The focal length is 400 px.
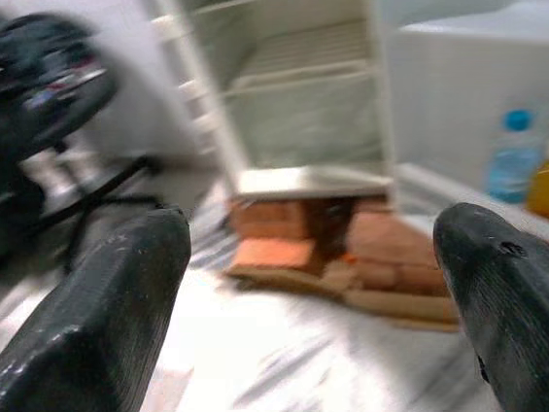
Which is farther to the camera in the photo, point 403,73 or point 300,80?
point 300,80

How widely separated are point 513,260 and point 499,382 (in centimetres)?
2.4

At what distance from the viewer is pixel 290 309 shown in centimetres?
99.8

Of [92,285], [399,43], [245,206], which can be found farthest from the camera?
[245,206]

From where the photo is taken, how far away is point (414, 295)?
0.870 meters

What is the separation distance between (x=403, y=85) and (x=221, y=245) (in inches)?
32.77

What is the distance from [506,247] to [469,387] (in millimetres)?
848

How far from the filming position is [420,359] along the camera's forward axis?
82.6cm

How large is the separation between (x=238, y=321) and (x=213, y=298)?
0.119 meters

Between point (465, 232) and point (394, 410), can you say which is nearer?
point (465, 232)

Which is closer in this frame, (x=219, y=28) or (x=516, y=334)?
(x=516, y=334)

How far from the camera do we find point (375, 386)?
809 mm

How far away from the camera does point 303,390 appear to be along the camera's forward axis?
0.843 m

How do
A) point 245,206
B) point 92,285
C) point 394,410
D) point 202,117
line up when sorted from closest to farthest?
point 92,285 → point 394,410 → point 202,117 → point 245,206

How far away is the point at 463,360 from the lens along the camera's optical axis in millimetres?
801

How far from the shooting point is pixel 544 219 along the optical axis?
18.92 inches

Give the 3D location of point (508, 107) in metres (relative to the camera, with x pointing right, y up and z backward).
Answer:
(0.300, 0.126, -0.488)

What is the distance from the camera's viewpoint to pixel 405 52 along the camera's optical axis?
534 mm

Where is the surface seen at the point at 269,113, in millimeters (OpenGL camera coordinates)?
(-11, 219, -931)

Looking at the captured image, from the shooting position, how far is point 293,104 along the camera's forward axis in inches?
35.46

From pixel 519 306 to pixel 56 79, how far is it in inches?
55.96

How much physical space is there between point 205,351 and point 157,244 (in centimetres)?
97.8

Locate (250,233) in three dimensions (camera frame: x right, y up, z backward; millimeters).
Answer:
(-67, -79, -1114)
